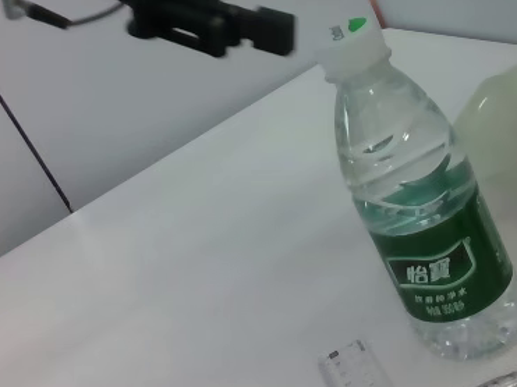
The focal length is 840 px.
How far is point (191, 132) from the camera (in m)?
0.929
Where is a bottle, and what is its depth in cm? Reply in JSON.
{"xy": [409, 174], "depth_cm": 38.9}
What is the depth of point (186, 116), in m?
0.923
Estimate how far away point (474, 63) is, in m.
0.768
